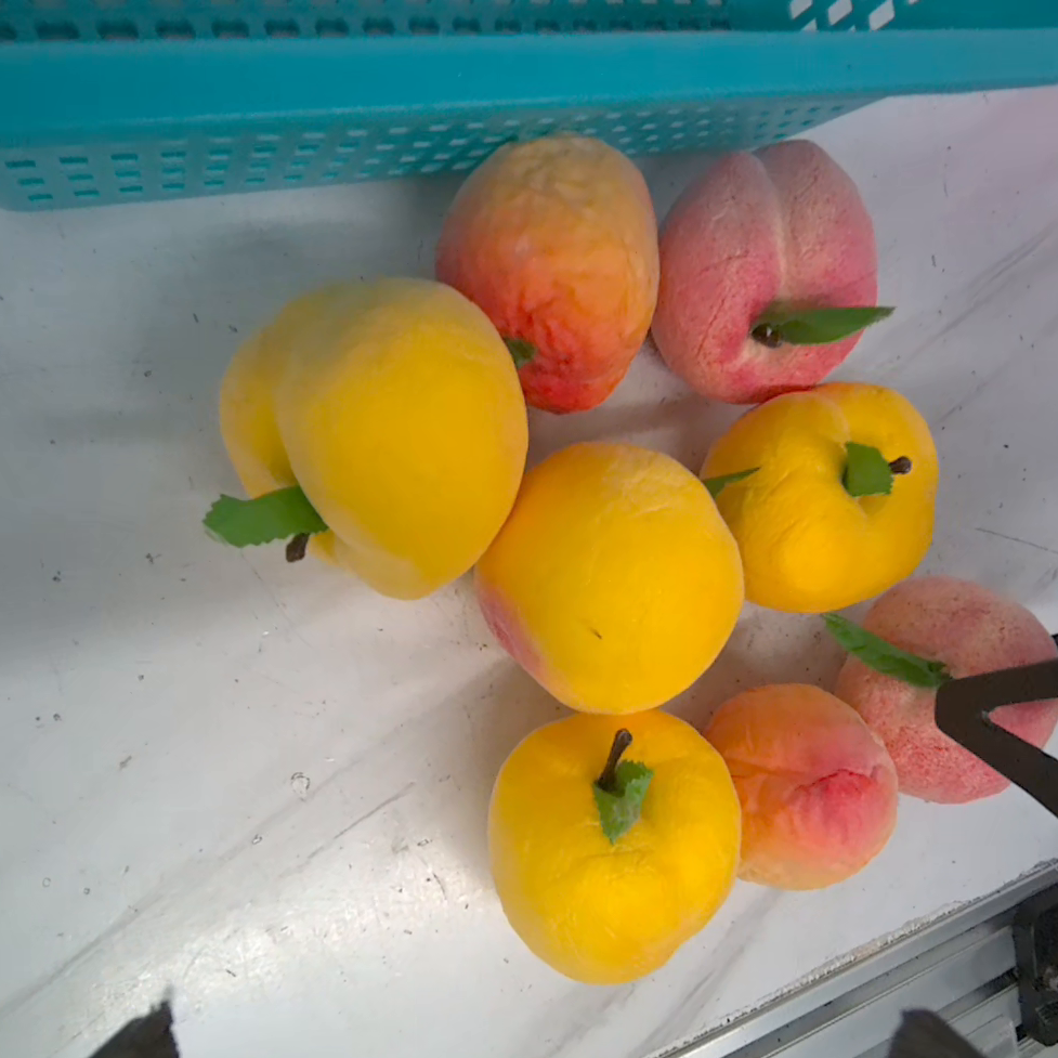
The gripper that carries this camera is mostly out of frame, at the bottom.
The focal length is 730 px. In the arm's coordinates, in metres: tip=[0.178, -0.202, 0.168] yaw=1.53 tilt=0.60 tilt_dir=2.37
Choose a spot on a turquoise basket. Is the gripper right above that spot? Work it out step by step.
Turquoise basket: at (88, 89)
Spot straight below the gripper: (313, 782)
Offset right in the picture ≈ -0.050 m
Offset up in the picture ≈ 0.130 m
Picture right, in the arm's axes = (cos(yaw), sin(yaw)) = (cos(1.53), sin(1.53)) = (0.041, 0.999)
Picture up, in the arm's axes = (-sin(yaw), cos(yaw)) = (-0.999, 0.041)
Move = offset right × picture right + offset up × picture up = -0.050 × (0.041, 0.999) + 0.130 × (-0.999, 0.041) = (-0.132, -0.045) m
Target = tip + move = (0.178, -0.202) + (-0.132, -0.045) = (0.046, -0.247) m
Length of the move = √((-0.132)² + (-0.045)²) = 0.139 m
Lined up (within 0.02 m)? 0.139 ≥ 0.02, so no
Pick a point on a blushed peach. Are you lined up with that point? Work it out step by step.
Blushed peach: at (810, 766)
Spot straight below the gripper: (313, 782)
Offset right in the picture ≈ 0.144 m
Offset up in the picture ≈ 0.005 m
Picture right, in the arm's axes = (cos(yaw), sin(yaw)) = (cos(1.53), sin(1.53)) = (0.041, 0.999)
Picture up, in the arm's axes = (-sin(yaw), cos(yaw)) = (-0.999, 0.041)
Move = offset right × picture right + offset up × picture up = 0.144 × (0.041, 0.999) + 0.005 × (-0.999, 0.041) = (0.001, 0.144) m
Target = tip + move = (0.178, -0.202) + (0.001, 0.144) = (0.179, -0.058) m
Length of the move = √(0.001² + 0.144²) = 0.144 m
Lined up (within 0.02 m)? 0.144 ≥ 0.02, so no
